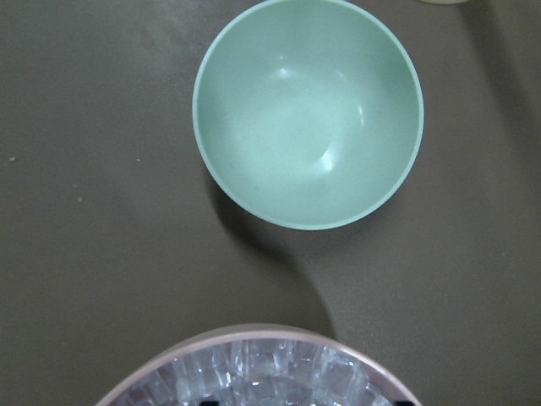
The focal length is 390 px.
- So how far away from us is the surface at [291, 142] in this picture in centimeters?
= 27
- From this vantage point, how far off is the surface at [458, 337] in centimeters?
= 29
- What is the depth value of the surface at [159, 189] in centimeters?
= 27
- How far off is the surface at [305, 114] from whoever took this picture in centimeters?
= 27
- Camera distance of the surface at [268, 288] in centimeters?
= 28
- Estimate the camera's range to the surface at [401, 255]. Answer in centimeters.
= 29
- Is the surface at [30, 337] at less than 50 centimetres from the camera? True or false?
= True
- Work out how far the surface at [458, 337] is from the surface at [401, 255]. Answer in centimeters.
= 8
